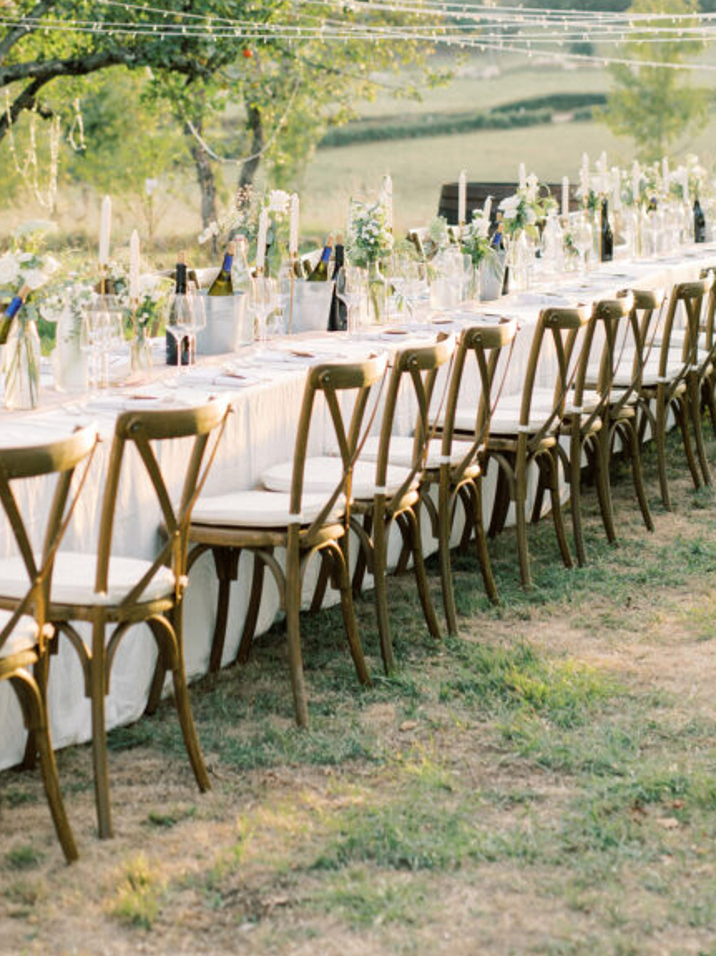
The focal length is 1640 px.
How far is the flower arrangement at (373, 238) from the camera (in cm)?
606.2
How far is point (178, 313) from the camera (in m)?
5.031
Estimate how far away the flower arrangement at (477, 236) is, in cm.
681.2
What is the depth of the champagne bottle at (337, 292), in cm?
598.4
